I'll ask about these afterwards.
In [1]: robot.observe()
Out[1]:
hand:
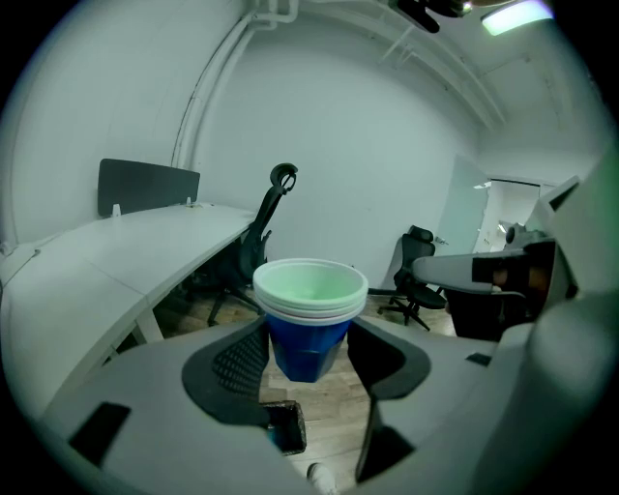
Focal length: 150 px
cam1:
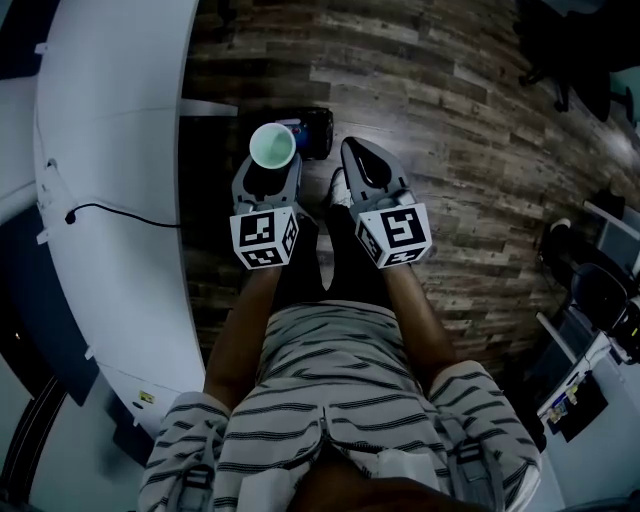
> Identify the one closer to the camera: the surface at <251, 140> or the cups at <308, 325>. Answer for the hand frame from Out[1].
The cups at <308, 325>.
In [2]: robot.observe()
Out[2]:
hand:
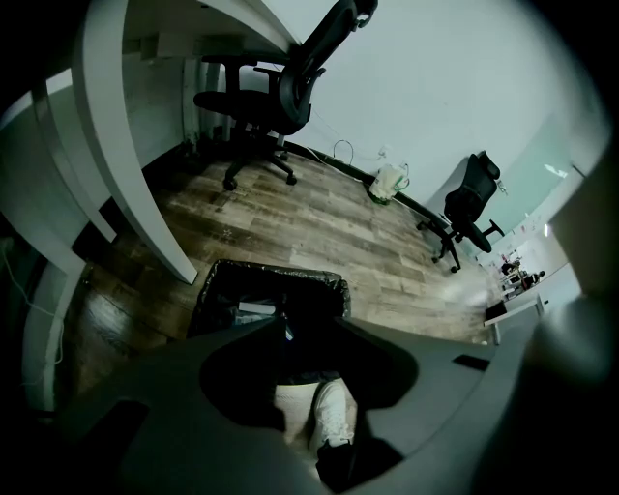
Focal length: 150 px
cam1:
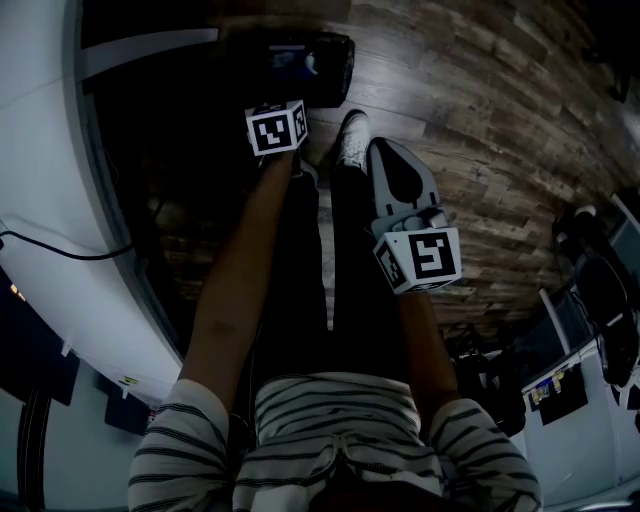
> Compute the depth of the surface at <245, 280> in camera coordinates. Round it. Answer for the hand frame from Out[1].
Roughly 35 inches.
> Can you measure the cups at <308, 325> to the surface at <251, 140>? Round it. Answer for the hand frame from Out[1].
Roughly 59 inches.
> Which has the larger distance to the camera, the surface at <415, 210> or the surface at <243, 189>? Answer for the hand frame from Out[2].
The surface at <415, 210>.
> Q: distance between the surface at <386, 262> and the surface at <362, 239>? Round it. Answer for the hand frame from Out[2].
Roughly 8 inches.
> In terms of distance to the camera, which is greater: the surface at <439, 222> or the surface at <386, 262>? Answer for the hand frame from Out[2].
The surface at <439, 222>.
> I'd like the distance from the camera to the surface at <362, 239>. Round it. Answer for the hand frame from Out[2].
Roughly 34 inches.
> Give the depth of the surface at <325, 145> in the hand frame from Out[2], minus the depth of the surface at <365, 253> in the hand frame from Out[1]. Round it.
-21 inches.
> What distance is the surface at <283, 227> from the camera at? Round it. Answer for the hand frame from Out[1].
Roughly 56 inches.
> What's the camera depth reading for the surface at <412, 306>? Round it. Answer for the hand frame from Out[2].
Roughly 28 inches.
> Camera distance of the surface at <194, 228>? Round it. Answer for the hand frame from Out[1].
Roughly 20 inches.
